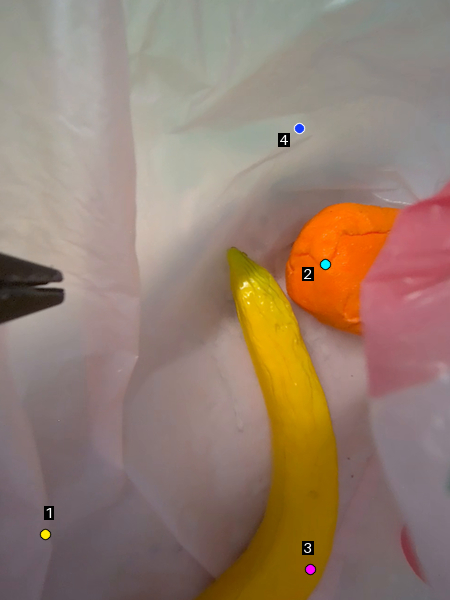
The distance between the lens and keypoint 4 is 19cm.
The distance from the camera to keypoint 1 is 16cm.
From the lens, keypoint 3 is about 15cm away.
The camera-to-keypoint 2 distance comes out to 15cm.
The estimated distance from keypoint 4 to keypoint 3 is 23cm.
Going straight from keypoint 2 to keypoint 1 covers 19cm.
